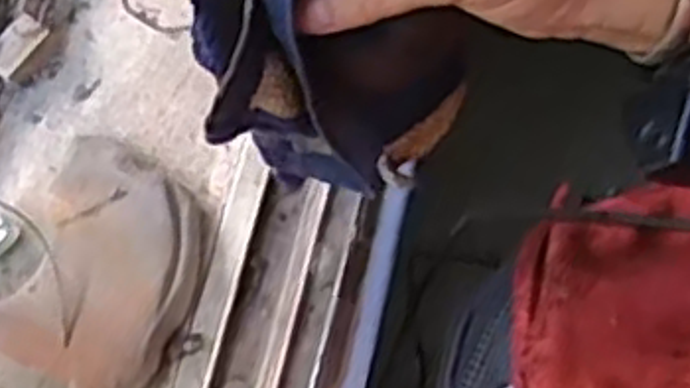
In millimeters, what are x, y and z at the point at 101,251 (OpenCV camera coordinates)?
(-126, 30, 565)

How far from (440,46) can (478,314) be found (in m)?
0.161

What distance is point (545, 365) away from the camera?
406 mm

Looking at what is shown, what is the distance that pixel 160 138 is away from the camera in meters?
0.622

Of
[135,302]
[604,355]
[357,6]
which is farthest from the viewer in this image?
[135,302]

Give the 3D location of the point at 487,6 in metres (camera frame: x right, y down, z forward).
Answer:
(0.044, -0.058, 0.348)

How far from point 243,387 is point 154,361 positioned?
4.7 centimetres

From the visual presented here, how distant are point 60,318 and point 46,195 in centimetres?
7.1

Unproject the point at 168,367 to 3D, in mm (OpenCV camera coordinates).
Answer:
(-91, 90, 571)

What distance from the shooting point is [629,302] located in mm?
427

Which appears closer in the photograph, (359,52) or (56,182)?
(359,52)

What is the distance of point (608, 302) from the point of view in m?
0.425

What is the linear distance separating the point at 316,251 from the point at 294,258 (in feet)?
0.040

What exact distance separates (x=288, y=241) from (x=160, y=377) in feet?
0.318

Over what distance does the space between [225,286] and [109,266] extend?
0.064 m

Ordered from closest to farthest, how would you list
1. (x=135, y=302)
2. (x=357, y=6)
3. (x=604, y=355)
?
(x=357, y=6), (x=604, y=355), (x=135, y=302)

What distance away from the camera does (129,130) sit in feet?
2.047

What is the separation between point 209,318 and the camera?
1.938ft

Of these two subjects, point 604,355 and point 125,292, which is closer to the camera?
point 604,355

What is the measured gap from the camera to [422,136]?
0.418 meters

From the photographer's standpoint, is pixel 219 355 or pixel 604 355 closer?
pixel 604 355

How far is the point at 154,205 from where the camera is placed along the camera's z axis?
1.894 ft

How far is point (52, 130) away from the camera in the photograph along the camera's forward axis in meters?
0.630
